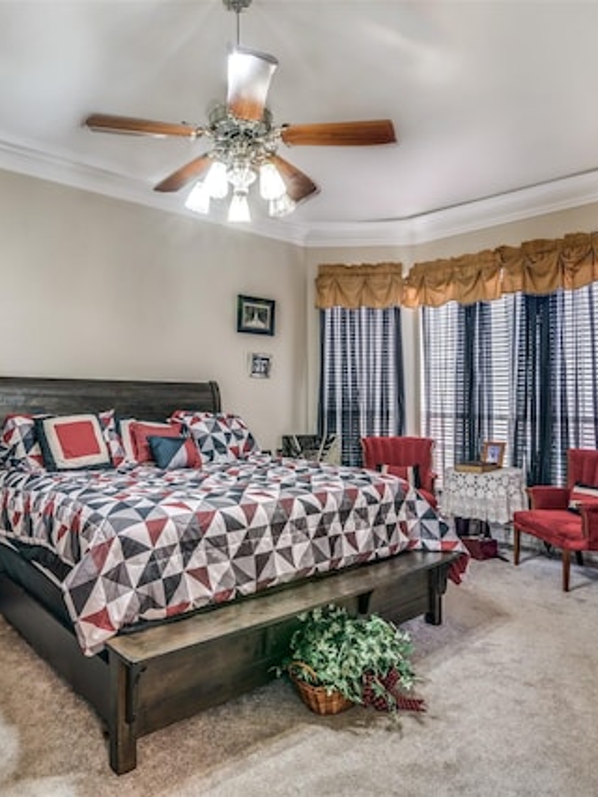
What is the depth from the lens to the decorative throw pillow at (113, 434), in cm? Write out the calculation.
Edges: (106, 410), (120, 465)
True span across the view ≈ 38.2 cm
Span in the image = √((120 − 106)² + (465 − 410)²) = 57 px
Focal length ≈ 550 px
Distance = focal length × true span / span in the image = 550 × 38.2 / 57 = 368.6 cm
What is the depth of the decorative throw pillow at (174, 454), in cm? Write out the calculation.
Edges: (149, 452), (200, 453)
True span across the view ≈ 33.5 cm
Span in the image = √((200 − 149)² + (453 − 452)²) = 51 px
Distance = focal length × true span / span in the image = 550 × 33.5 / 51 = 361.3 cm
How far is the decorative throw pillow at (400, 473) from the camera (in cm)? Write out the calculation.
Edges: (381, 465), (421, 484)
True span across the view ≈ 38.4 cm
Span in the image = √((421 − 381)² + (484 − 465)²) = 44 px
Distance = focal length × true span / span in the image = 550 × 38.4 / 44 = 480.0 cm
